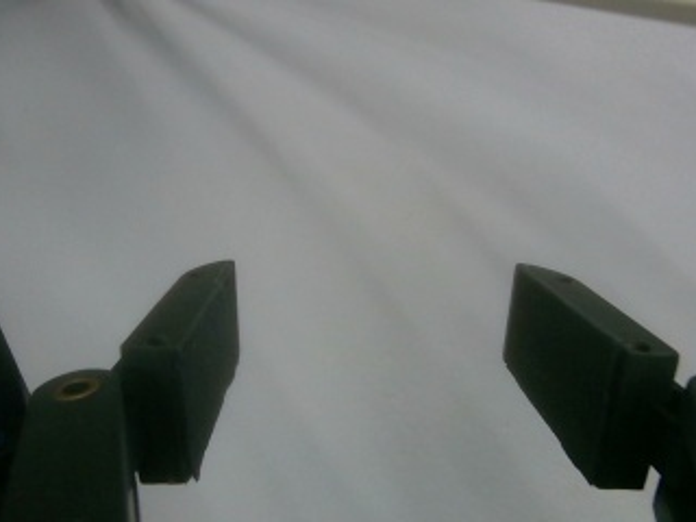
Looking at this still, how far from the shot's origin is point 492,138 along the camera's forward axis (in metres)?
0.287

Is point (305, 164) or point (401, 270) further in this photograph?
point (305, 164)

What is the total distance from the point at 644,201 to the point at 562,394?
24.3 centimetres

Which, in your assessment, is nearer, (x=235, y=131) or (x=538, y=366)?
(x=538, y=366)

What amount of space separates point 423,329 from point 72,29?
0.284 m

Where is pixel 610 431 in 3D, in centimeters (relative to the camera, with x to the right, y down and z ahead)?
(4.0, 2.6, 7.3)

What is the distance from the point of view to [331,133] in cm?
27.6

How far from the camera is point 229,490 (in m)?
0.196

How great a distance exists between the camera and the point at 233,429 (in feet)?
0.676

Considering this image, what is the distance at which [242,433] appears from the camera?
206 mm

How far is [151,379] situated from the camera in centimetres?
6.7

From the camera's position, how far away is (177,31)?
299 mm

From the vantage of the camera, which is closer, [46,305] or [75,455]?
[75,455]

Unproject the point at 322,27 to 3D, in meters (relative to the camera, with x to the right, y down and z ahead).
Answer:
(-0.017, -0.155, 0.312)

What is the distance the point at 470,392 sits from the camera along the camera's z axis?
0.732 feet

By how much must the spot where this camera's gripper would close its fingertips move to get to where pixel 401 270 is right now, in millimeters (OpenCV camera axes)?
(23, -1, 132)

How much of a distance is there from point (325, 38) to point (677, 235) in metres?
0.242

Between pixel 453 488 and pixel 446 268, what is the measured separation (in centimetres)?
10.4

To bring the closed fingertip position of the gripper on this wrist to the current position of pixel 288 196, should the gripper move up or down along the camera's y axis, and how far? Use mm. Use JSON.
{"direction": "up", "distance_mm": 41}

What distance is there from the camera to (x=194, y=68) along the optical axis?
287mm

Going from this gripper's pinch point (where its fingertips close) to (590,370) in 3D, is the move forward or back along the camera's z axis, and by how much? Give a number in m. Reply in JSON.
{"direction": "back", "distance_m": 0.036}

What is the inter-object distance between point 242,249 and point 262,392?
0.073 m

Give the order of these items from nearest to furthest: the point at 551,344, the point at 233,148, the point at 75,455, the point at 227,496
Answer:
the point at 75,455, the point at 551,344, the point at 227,496, the point at 233,148

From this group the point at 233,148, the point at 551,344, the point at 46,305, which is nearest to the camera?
the point at 551,344

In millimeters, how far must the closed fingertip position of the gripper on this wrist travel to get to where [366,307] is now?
124

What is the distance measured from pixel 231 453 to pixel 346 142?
6.92 inches

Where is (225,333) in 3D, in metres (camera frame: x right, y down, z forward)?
(-0.024, 0.014, 0.091)
